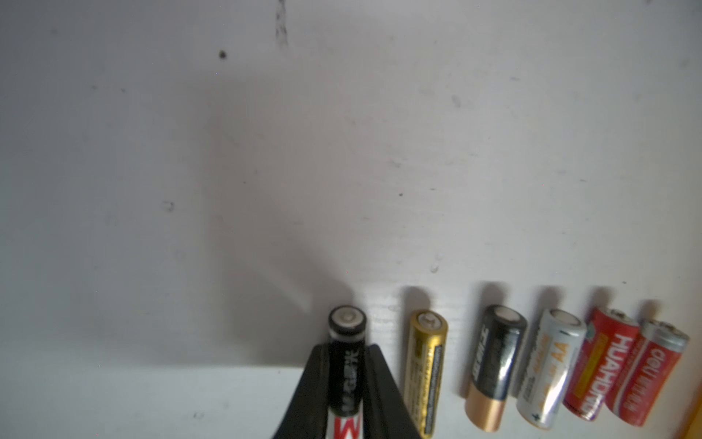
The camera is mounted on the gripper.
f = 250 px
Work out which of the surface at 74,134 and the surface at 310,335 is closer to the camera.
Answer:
the surface at 74,134
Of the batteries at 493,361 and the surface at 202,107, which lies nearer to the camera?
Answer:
the surface at 202,107
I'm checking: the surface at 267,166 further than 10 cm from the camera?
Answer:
no
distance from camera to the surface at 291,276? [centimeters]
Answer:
roughly 8.5 cm
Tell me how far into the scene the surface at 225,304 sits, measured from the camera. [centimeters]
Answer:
roughly 8.4 cm
